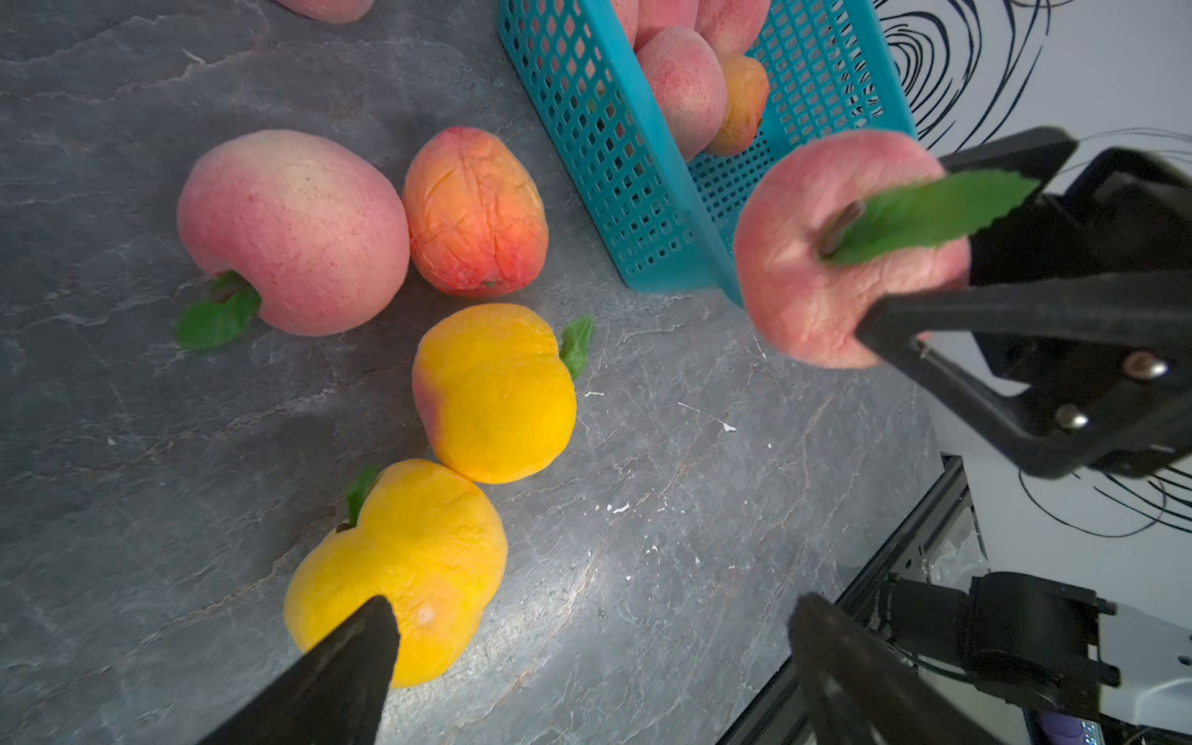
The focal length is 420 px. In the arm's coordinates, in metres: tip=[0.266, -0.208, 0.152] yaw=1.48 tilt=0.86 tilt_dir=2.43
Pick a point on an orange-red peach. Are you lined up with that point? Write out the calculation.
Orange-red peach: at (474, 210)
Spot straight below the gripper: (478, 553)
Offset right in the picture ≈ -0.007 m
Offset up in the picture ≈ 0.134 m
Picture right, in the arm's axes = (cos(yaw), sin(yaw)) = (cos(1.48), sin(1.48)) = (0.091, 0.996)
Picture up, in the arm's axes = (-sin(yaw), cos(yaw)) = (-0.996, 0.091)
Move = offset right × picture right + offset up × picture up = -0.007 × (0.091, 0.996) + 0.134 × (-0.996, 0.091) = (-0.134, 0.005) m
Target = tip + move = (0.266, -0.208) + (-0.134, 0.005) = (0.132, -0.203) m
Length of the move = √((-0.134)² + 0.005²) = 0.134 m
Lined up (within 0.02 m)? 0.134 ≥ 0.02, so no
